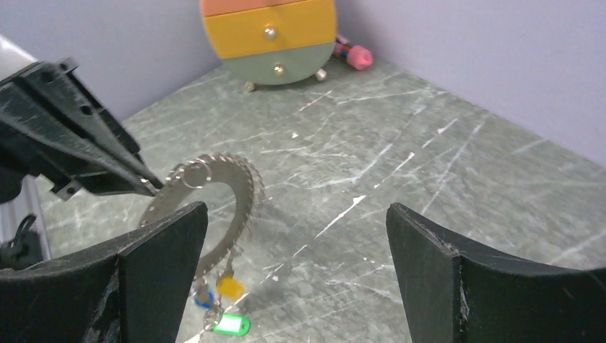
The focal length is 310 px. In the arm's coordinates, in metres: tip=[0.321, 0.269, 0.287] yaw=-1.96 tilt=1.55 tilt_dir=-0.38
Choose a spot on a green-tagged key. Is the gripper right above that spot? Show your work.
Green-tagged key: at (234, 324)
Spot straight below the gripper: (339, 333)
Error right in the image ≈ -0.130 m
Error up in the image ≈ 0.013 m
Image right, in the arm's axes = (cos(yaw), sin(yaw)) = (cos(-1.96), sin(-1.96)) = (-0.379, -0.925)
Image up, in the arm's axes = (-sin(yaw), cos(yaw)) = (0.925, -0.379)
Move = error right × image right + error up × image up = -0.130 × (-0.379, -0.925) + 0.013 × (0.925, -0.379) = (0.061, 0.115) m
New position = tip + move = (0.321, 0.269) + (0.061, 0.115) = (0.382, 0.384) m
Length of the move = √(0.061² + 0.115²) = 0.130 m
Lined up (within 0.02 m)? 0.130 ≥ 0.02, so no
